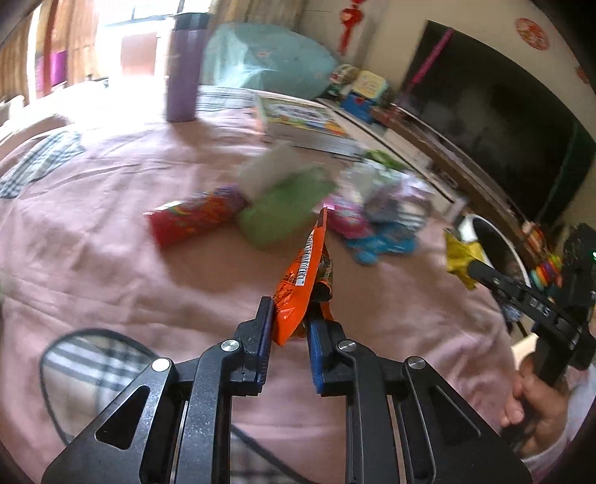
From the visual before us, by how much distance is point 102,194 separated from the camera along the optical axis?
0.176m

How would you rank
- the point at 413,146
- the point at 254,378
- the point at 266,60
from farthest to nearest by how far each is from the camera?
1. the point at 266,60
2. the point at 413,146
3. the point at 254,378

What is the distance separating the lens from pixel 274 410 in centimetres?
11.1

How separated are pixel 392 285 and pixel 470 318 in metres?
0.124

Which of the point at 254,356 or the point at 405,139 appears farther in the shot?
the point at 405,139

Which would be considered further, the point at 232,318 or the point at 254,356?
the point at 232,318

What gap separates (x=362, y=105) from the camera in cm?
123.3

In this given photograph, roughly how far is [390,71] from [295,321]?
1850 mm

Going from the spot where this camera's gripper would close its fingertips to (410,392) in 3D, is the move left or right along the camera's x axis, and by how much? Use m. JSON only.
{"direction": "right", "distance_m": 0.038}

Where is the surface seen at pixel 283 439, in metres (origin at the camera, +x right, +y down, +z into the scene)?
(-0.002, 0.113, 0.097)

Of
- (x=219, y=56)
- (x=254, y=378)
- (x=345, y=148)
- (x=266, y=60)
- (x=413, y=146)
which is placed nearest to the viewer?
(x=254, y=378)

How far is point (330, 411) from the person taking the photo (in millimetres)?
116

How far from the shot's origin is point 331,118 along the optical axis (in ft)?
1.333

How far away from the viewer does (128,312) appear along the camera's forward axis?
125 mm

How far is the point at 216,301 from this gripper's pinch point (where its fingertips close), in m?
0.051

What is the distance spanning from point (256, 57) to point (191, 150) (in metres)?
1.498

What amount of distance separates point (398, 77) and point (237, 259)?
1.753m

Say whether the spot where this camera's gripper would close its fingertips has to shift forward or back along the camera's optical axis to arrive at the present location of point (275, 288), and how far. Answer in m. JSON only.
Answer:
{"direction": "forward", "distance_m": 0.039}

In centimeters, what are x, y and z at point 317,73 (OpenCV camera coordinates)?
(22.1, -122.1, 130.0)

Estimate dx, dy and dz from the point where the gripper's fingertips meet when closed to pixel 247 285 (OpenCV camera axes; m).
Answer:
(-0.028, -0.005, 0.034)

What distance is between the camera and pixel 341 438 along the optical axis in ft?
0.336

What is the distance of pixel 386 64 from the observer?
1186 mm

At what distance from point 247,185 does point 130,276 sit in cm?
11.0

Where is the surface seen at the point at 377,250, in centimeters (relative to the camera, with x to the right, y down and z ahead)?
(9.0, 0.6, 21.6)

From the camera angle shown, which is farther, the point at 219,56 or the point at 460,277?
the point at 219,56

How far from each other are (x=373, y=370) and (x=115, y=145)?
1.197ft

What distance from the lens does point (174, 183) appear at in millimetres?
213
